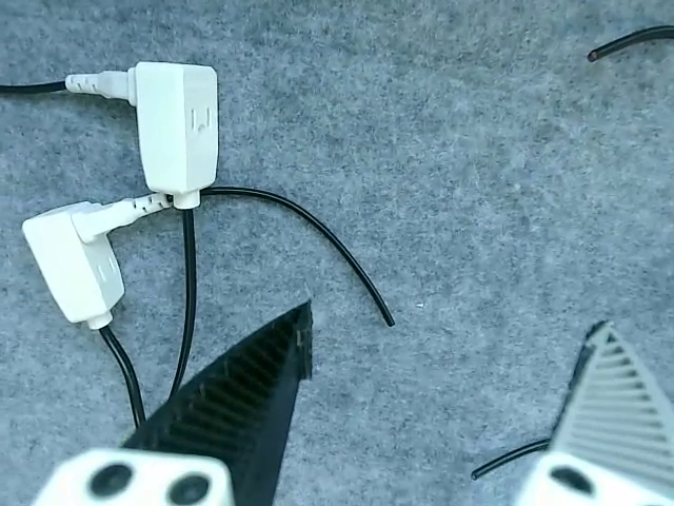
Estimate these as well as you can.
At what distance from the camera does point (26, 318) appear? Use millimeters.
240 mm
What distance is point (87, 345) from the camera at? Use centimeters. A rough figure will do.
24 cm
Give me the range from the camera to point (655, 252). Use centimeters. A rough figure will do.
21 cm
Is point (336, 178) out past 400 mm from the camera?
no
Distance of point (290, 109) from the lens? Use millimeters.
198 mm
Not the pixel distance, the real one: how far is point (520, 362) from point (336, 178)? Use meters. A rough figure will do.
0.12 m
